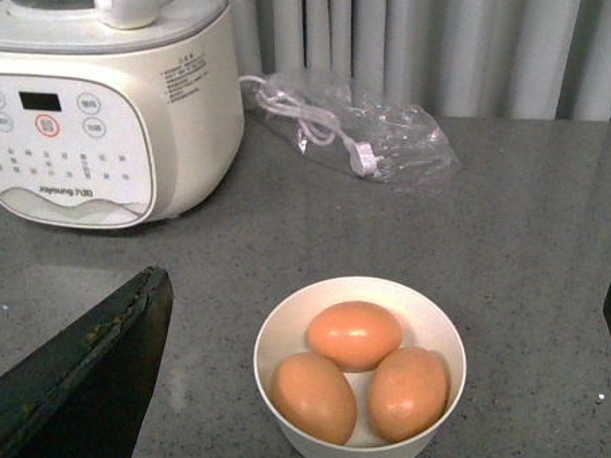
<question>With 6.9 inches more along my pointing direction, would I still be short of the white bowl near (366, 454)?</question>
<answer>nope</answer>
